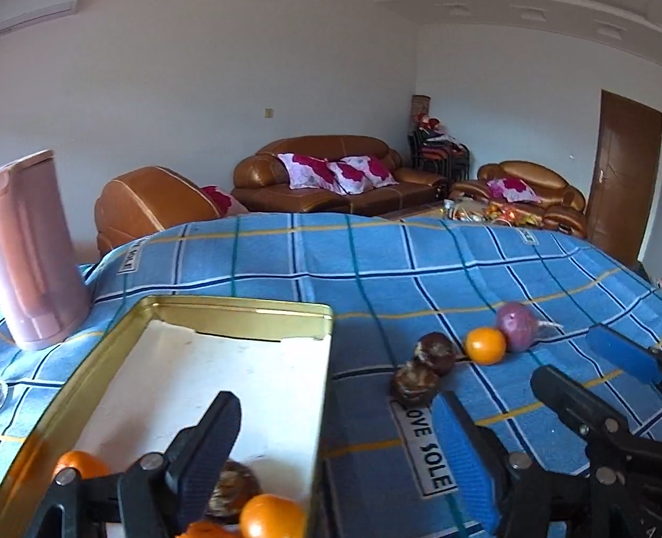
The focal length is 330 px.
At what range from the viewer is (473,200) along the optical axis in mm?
2806

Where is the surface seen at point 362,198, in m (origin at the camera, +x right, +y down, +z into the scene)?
(0.247, -0.564, 2.534)

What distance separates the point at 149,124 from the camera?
196.8 cm

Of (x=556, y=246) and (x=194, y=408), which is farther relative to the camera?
(x=556, y=246)

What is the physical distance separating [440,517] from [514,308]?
0.211 metres

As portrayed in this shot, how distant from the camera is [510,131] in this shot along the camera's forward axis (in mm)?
3386

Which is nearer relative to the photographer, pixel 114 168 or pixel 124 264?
pixel 124 264

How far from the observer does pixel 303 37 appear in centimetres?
258.6

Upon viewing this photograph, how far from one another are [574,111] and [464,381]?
14.161 ft

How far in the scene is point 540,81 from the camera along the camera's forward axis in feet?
9.511

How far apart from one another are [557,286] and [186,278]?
0.526 meters

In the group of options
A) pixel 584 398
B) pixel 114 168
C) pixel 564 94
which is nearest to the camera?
pixel 584 398

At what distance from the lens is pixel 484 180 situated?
11.185 feet

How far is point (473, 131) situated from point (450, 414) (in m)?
4.467

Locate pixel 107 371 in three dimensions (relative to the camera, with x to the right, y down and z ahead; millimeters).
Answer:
(-197, 83, 223)

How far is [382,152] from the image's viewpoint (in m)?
3.469

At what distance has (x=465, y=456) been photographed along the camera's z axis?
78 millimetres

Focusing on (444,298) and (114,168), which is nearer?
(444,298)

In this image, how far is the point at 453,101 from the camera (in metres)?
3.736

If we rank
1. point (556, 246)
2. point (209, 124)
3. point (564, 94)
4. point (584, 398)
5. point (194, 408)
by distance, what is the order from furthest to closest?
point (564, 94)
point (209, 124)
point (556, 246)
point (194, 408)
point (584, 398)

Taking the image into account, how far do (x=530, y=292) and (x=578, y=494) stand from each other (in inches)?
15.88

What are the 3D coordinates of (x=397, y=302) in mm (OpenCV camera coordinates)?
(78, 39, 370)

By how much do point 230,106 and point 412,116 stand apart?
270.8 centimetres
